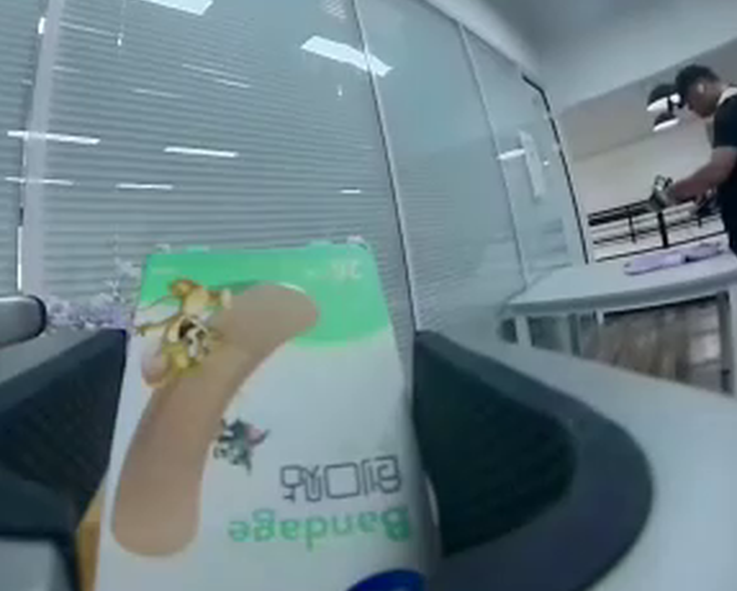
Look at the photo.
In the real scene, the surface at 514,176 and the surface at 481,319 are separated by ninety-seven centimetres, point to point.
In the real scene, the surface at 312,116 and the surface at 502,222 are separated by one hundred twenty-five centimetres, point to point.
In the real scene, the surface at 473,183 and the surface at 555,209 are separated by one hundred thirty-five centimetres, point to point.
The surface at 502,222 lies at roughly one hundred ninety-five centimetres from the camera.
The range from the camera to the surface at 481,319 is one hundred sixty-nine centimetres.
